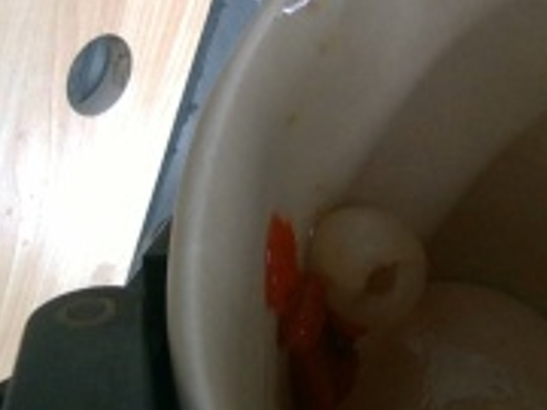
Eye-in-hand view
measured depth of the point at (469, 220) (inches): 5.6
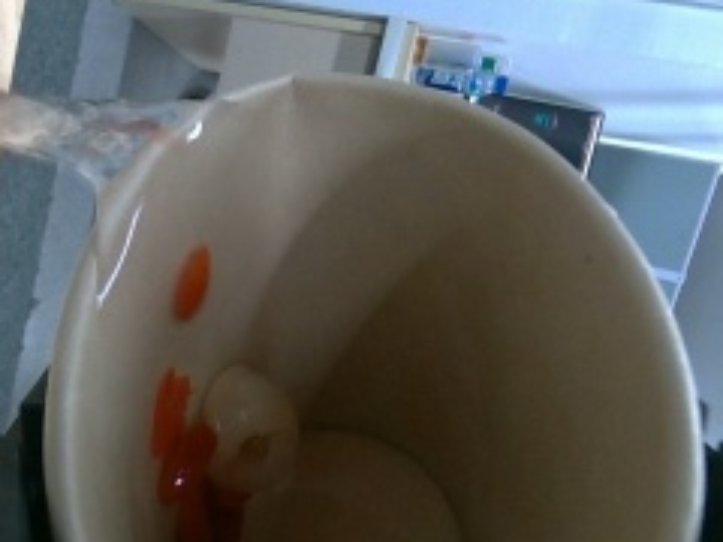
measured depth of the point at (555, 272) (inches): 3.7
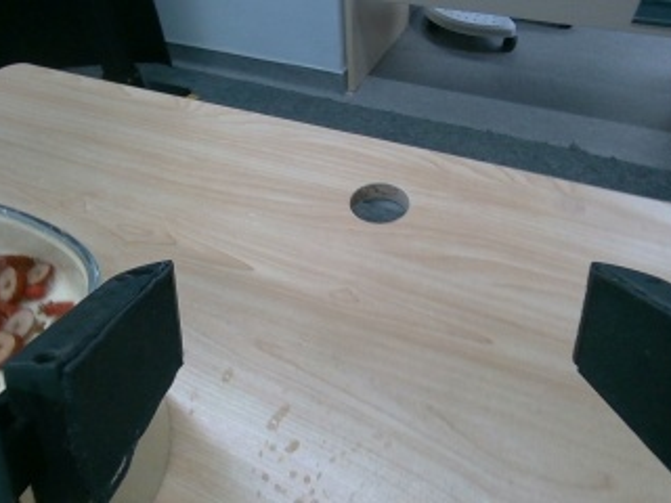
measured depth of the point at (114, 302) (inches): 3.0
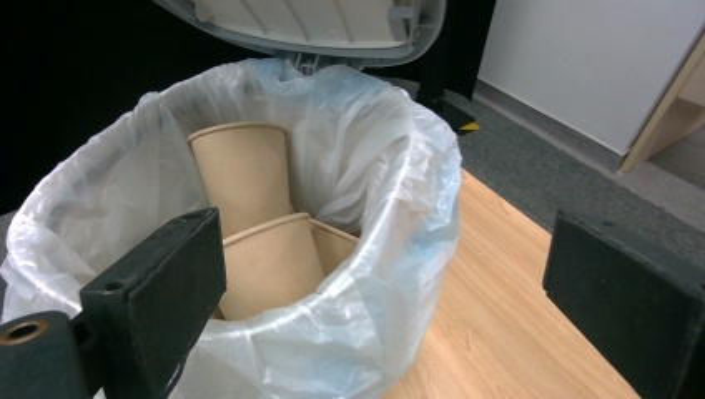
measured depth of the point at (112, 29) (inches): 35.5
